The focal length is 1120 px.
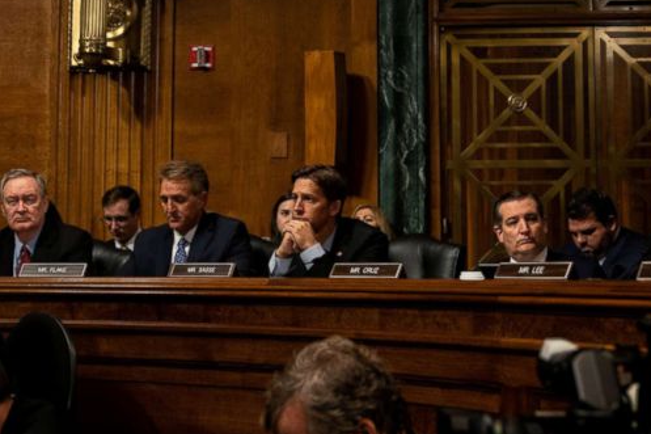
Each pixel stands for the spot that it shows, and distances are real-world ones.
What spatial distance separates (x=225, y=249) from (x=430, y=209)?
169 centimetres

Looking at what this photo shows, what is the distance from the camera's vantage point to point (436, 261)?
4.14 meters

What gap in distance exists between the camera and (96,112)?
19.4 ft

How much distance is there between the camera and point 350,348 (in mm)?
1835

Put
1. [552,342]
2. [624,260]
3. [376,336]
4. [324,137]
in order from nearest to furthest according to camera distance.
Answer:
[552,342], [376,336], [624,260], [324,137]

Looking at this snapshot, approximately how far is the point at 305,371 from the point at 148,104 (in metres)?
4.31

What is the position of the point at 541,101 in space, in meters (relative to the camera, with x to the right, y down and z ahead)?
(1.15, -0.61, 5.87)

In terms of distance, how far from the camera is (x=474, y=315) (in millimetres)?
2765

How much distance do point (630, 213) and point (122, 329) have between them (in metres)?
3.26

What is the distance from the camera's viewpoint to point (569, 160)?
581 centimetres

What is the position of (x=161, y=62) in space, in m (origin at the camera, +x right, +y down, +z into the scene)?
(-0.87, -0.82, 5.93)

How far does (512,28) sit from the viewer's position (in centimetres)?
587

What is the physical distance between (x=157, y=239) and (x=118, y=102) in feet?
4.99

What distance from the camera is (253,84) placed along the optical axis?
5879mm

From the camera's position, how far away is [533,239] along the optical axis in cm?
424

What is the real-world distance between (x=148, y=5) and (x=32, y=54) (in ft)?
2.26

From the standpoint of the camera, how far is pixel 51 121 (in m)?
5.96

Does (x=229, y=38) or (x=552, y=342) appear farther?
(x=229, y=38)

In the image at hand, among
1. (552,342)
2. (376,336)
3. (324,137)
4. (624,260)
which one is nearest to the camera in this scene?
(552,342)

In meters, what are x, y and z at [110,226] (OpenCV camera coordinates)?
(-1.04, 0.04, 5.47)

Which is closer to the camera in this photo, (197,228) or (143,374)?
(143,374)

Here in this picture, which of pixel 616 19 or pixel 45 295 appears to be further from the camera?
pixel 616 19

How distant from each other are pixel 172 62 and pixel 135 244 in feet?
5.05
